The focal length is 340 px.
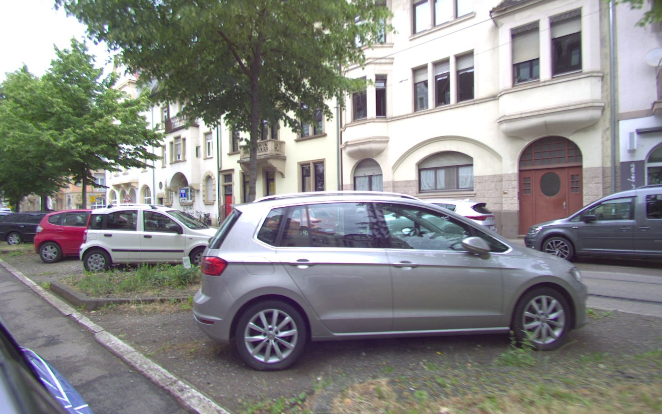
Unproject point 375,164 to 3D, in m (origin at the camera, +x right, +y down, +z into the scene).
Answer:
(2.51, -2.06, 17.39)

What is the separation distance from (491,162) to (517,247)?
37.8ft

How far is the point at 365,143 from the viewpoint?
16.7 m

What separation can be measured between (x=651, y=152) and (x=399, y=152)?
28.3 ft

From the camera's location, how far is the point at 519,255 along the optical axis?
3317mm

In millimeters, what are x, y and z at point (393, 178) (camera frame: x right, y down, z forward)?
(3268, -1291, 16532)

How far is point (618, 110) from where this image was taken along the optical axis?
1113 centimetres

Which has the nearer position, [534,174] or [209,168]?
[534,174]

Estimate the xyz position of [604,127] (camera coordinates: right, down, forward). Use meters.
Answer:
(9.22, -2.53, 11.36)

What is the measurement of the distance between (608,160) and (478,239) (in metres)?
11.4

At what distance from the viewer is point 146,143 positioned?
14.6 meters

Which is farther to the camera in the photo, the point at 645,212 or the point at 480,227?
the point at 645,212

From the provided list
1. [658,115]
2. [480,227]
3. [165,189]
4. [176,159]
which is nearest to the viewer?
[480,227]

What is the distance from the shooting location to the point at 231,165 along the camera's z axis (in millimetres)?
25705

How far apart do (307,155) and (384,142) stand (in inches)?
219

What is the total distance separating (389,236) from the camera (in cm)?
316

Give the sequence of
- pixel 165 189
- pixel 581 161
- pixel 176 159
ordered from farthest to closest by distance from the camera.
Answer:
pixel 165 189 > pixel 176 159 > pixel 581 161

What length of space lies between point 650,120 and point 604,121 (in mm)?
1121

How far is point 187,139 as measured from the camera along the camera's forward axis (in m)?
28.6

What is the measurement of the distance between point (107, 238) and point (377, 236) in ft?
23.0

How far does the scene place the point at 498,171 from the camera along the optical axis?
1350 cm

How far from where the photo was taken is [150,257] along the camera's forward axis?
780 centimetres

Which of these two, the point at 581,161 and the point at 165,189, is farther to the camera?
the point at 165,189
